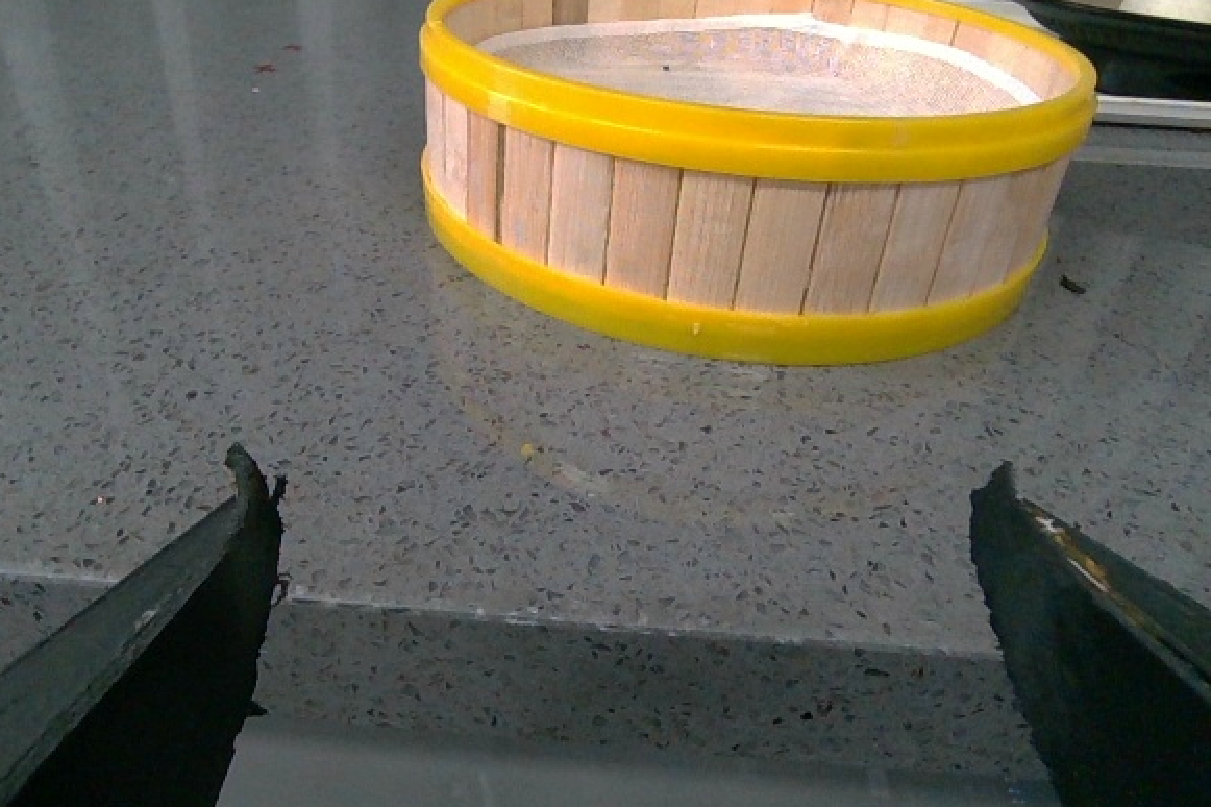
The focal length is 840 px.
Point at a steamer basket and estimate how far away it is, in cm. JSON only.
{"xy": [718, 232], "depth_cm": 21.0}
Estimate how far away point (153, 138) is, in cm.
35.9
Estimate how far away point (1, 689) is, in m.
0.07
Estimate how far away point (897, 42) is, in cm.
35.1
